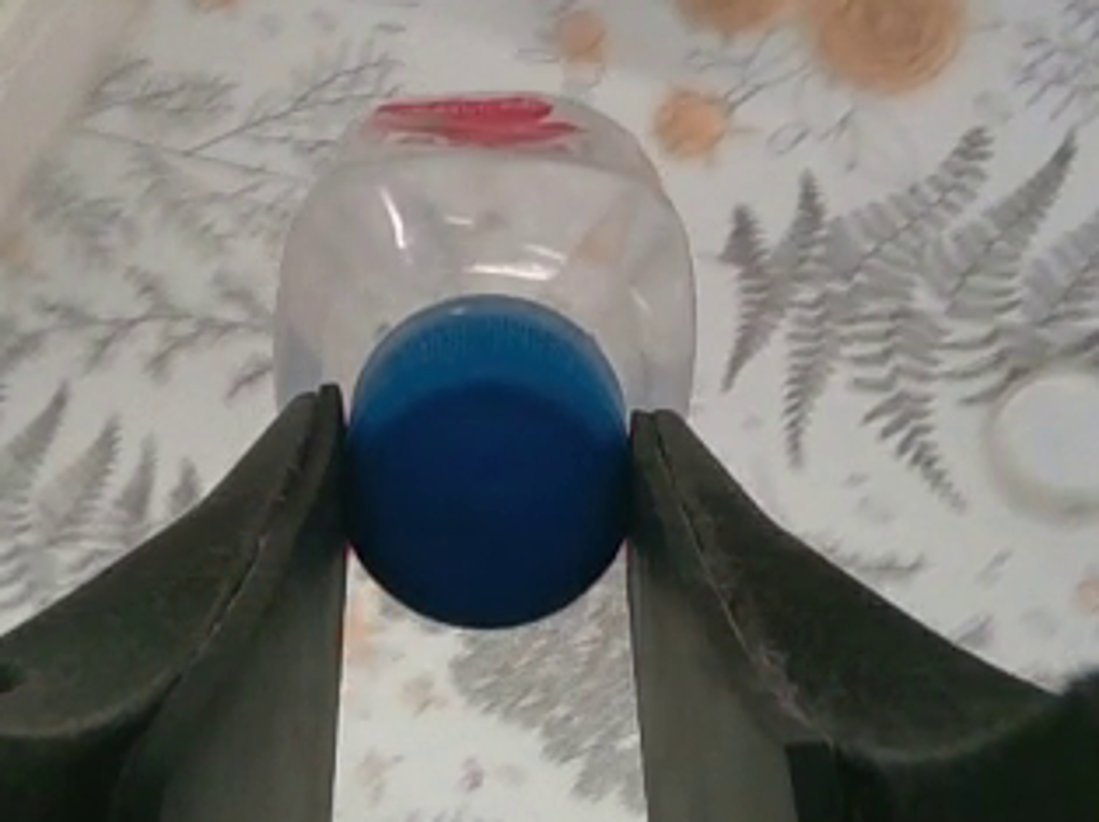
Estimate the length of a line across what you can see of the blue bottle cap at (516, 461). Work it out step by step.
Real size ≈ 2.8 cm
Edge pixels: (348, 461), (628, 461)
Size in pixels = 628 - 348 = 280 px
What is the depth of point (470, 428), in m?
0.14
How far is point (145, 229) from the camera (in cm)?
39.8
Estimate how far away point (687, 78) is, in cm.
36.7
